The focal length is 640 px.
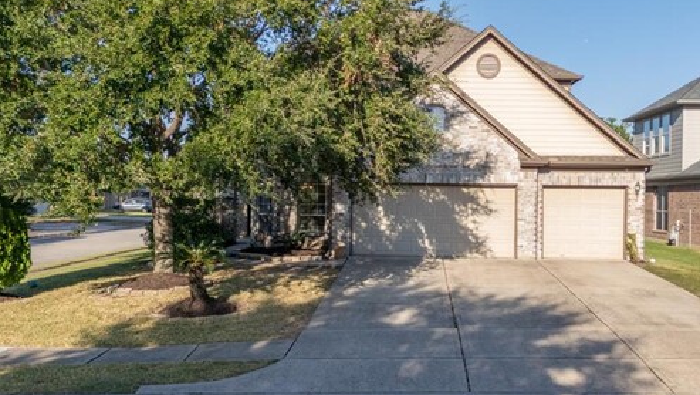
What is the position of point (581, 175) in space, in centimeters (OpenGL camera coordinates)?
(659, 63, -1793)

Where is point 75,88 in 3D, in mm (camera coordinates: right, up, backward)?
(-3903, 1553, -9444)

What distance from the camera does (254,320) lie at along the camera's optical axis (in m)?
11.3

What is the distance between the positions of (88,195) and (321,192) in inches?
401

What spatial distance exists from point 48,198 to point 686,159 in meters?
22.5

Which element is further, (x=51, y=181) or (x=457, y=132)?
(x=457, y=132)

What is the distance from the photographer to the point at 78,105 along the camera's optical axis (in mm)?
9347

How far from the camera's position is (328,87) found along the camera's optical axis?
10.8 metres

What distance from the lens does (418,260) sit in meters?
17.5

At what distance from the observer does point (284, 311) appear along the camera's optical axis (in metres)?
11.9

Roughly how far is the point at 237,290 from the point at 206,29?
6306 millimetres

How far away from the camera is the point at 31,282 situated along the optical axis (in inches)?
638

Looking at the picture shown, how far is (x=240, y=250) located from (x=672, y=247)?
49.1 feet

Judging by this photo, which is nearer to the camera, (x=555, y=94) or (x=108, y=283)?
(x=108, y=283)

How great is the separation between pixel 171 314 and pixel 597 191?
12.3m

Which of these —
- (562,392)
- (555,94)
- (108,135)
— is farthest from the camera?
(555,94)

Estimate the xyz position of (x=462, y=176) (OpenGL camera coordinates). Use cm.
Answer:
(315, 58, -1786)

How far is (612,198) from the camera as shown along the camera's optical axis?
18.0 meters

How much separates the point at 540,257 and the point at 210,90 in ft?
37.4

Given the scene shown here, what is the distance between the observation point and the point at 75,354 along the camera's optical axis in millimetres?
9566

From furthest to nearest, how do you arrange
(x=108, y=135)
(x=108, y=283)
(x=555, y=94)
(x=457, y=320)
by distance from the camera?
(x=555, y=94) → (x=108, y=283) → (x=457, y=320) → (x=108, y=135)

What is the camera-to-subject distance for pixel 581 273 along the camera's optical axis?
15.4 metres
